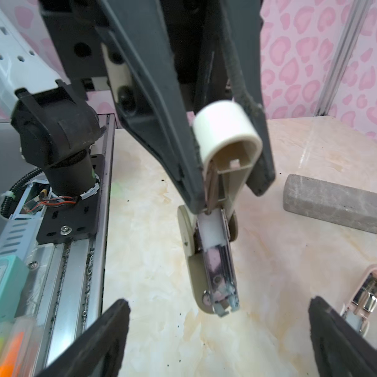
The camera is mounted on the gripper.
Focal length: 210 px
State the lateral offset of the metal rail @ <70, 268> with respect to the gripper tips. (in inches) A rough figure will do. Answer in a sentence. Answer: The lateral shift required before the jaws line up with the metal rail @ <70, 268> is 7 inches to the left.
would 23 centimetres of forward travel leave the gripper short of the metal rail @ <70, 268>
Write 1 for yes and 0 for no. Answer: 0
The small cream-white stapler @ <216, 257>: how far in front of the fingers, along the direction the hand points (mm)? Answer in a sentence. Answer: The forward offset of the small cream-white stapler @ <216, 257> from the gripper's fingertips along the gripper's pointing direction is 22 millimetres.
